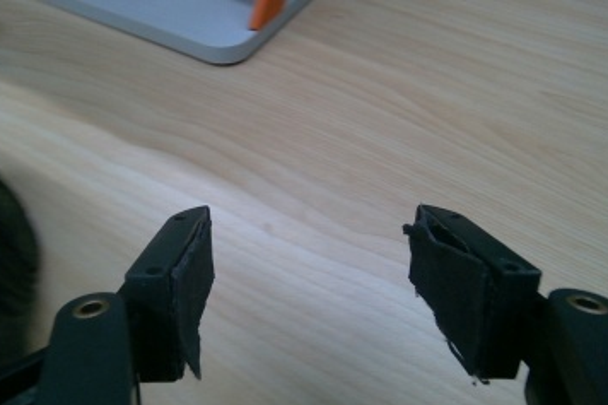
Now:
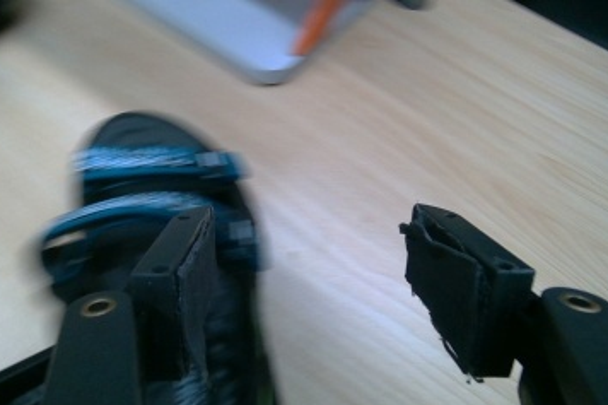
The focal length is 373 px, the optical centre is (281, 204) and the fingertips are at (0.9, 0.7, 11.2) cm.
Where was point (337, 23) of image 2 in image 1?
out of view
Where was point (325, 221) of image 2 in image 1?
[302, 187]
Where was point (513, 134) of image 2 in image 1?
[504, 76]
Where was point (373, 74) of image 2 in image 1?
[340, 40]
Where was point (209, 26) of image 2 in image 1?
[161, 17]
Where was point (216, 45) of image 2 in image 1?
[169, 33]
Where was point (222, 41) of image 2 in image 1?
[175, 28]
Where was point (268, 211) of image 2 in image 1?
[238, 184]
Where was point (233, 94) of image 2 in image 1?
[191, 79]
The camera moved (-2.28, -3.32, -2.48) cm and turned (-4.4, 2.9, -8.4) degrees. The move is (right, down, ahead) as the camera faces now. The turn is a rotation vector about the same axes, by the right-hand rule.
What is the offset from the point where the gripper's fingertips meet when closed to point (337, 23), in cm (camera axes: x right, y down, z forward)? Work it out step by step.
In image 1: out of view, so can't triangulate
Estimated depth ≈ 30.9 cm
Right of the camera ≈ 4.7 cm
Down from the camera ≈ -15.2 cm
From the fingertips = (right, down, depth) - fingertips = (4.7, -15.2, 30.9) - (0.9, 0.7, 11.2) = (3.8, -15.9, 19.7) cm
Would the fingertips close on that exact spot? no
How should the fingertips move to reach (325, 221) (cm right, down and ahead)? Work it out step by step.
In image 1: (302, 187)
Lens distortion: small
Without the rotation = (302, 187) rotated by (4.4, -2.9, 8.4) degrees = (288, 160)
Parallax in y = 160 - 221 = -61 px
Pixels from centre = 160 - 204 = -44 px
Depth = (focal length × move down - pixels from centre × move ahead) / parallax = (373 × (-3.32) - (-44) × (-2.48)) / (-61) = (-1238.36 - 109.12) / (-61) = -1347.48 / (-61) = 22.1 cm
Right of the camera = (x - centre x) × depth / focal length = (325 - 281) × 22.1 / 373 = 2.6 cm
Down from the camera = (y - centre y) × depth / focal length = (221 - 204) × 22.1 / 373 = 1.0 cm
From the fingertips = (right, down, depth) - fingertips = (2.6, 1.0, 22.1) - (0.9, 0.7, 11.2) = (1.7, 0.3, 10.9) cm
Would the fingertips close on that exact spot? no
